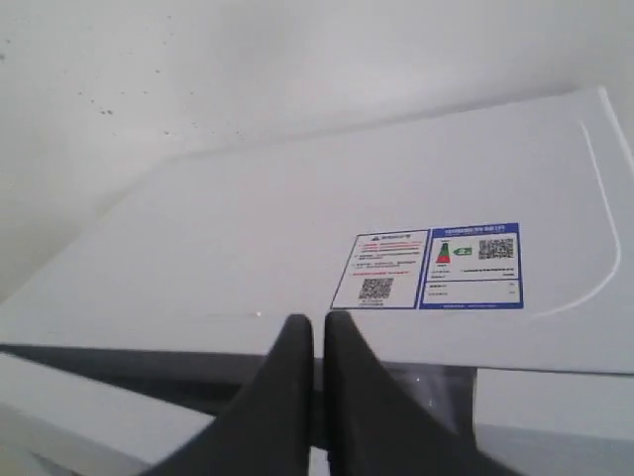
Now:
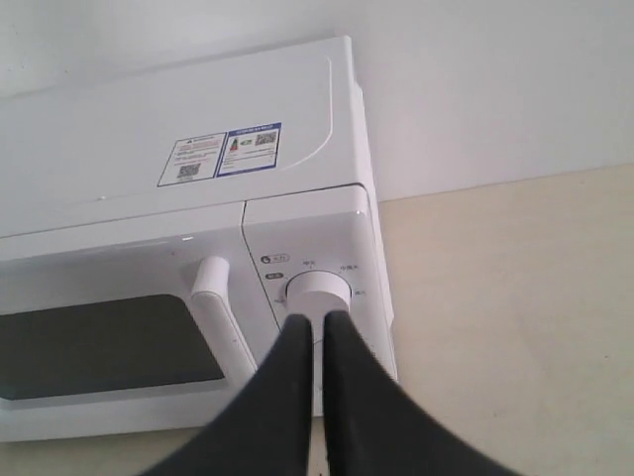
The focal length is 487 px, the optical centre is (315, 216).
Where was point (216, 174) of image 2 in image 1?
[419, 302]
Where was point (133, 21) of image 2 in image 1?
[316, 80]
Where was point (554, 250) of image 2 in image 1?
out of view
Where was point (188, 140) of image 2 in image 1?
[374, 236]
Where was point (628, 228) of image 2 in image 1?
out of view
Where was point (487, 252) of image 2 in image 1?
out of view
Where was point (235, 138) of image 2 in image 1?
[443, 241]
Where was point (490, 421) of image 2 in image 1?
out of view
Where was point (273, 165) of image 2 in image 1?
[519, 303]
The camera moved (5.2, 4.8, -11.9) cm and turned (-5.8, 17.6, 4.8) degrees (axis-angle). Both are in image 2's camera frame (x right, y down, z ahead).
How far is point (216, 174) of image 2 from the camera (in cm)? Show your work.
Match in image 1: (419, 302)
Lens distortion: small
With the camera's turn undone = (419, 302) rotated by (5.8, -17.6, -4.8) degrees = (272, 248)
Disparity in y = 248 − 174 = 74 px
Pixels from centre = 248 − 216 = 32 px
Depth = (focal length × move down − pixels from centre × move ahead) ÷ disparity = (487 × 4.8 − 32 × (-11.9)) ÷ 74 = (2337.6 − (-380.8)) ÷ 74 = 2718.4 ÷ 74 = 36.7 cm
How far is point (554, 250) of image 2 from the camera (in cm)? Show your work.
Match in image 1: out of view, so can't triangulate
Estimated depth ≈ 58.5 cm
